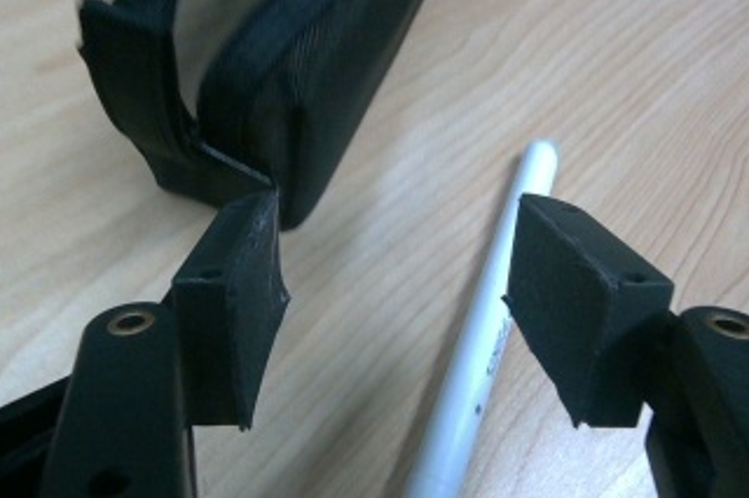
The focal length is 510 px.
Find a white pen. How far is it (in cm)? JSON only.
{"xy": [455, 436], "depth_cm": 12.6}
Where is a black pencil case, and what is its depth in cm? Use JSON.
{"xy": [246, 36], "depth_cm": 11.6}
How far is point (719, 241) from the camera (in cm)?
17.5
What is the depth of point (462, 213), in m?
0.174
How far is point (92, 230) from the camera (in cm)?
16.2
